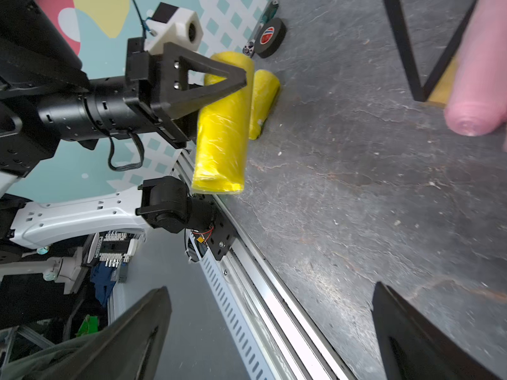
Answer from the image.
Prompt: Suppose the pale pink roll at pixel column 503, row 33 gets flicked horizontally so it crosses the whole picture before leaving. Does it go left or right?
Response: Left

Prompt: If the pale pink roll at pixel column 503, row 33 started tipping sideways toward the yellow roll at pixel column 222, row 131, which side of the pale pink roll at pixel column 503, row 33, left or right as the camera sees it, would need a brace?
Response: Left

